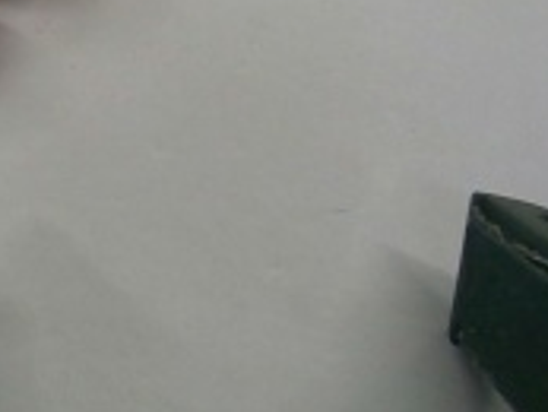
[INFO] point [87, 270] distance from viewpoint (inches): 4.3
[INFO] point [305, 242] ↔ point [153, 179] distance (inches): 1.1
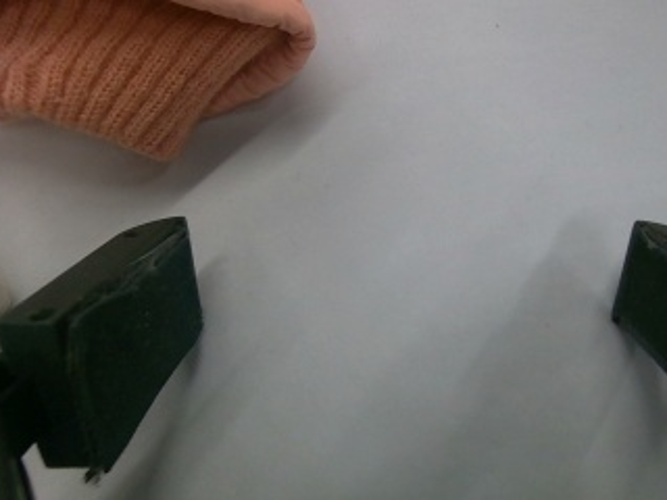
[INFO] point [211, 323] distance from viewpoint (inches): 3.9
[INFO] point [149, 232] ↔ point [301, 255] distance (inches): 1.3
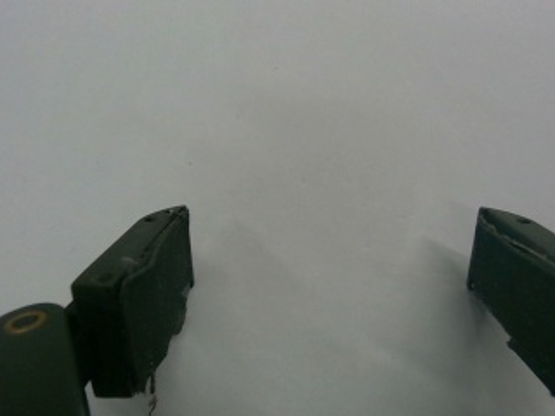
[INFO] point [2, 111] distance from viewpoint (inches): 5.5
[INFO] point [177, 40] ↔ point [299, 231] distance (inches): 3.9
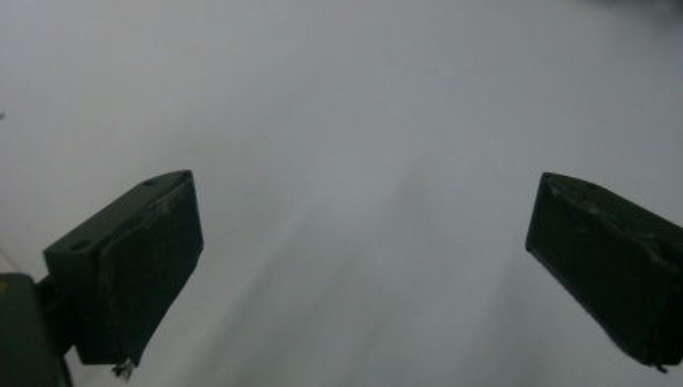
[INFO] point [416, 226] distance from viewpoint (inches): 5.8
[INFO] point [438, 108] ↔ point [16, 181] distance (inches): 7.6
